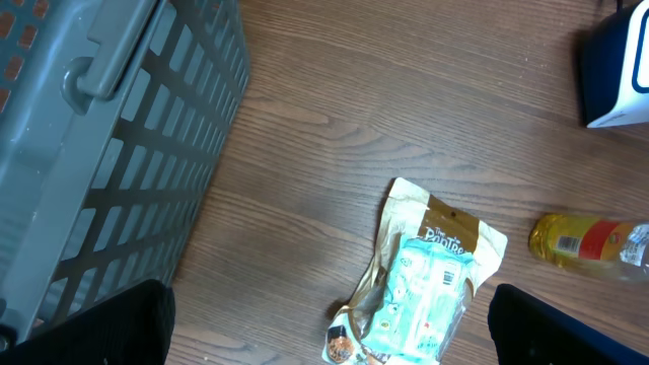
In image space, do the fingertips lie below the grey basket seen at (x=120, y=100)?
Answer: yep
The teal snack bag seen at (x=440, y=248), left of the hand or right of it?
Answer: right
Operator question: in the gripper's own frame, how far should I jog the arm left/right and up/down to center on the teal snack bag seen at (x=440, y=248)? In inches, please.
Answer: right: 4.8 inches and down: 5.7 inches
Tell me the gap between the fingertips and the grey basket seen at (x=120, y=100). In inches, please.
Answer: roughly 4.7 inches
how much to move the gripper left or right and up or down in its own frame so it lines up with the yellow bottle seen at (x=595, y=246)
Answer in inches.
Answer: right: 10.1 inches and down: 4.6 inches
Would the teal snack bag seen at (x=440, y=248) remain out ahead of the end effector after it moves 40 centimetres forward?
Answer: nope
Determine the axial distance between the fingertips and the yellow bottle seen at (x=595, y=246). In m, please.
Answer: roughly 0.181 metres
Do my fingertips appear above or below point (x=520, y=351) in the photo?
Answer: above
